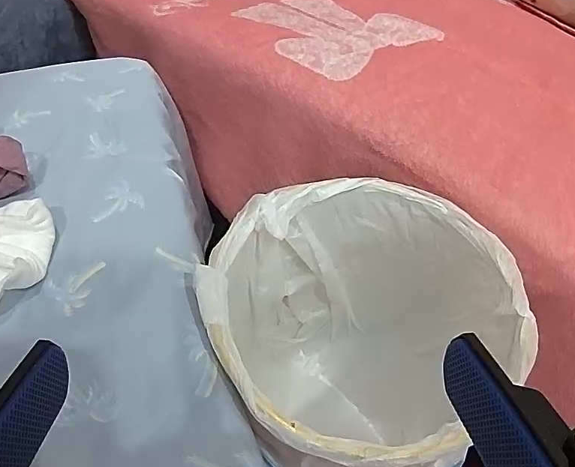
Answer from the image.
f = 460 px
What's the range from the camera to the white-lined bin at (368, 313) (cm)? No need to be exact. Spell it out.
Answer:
forty-nine centimetres
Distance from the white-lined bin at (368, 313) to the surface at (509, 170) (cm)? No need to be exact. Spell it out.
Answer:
twenty-one centimetres
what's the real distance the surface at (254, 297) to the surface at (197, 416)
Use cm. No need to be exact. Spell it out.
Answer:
sixteen centimetres
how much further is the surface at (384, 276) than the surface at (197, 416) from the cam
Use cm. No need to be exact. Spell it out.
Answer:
twenty centimetres
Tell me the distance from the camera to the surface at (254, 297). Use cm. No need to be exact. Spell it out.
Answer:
forty centimetres
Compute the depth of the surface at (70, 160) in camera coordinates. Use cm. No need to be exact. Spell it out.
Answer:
forty-one centimetres
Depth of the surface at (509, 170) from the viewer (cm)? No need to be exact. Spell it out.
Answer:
forty-one centimetres
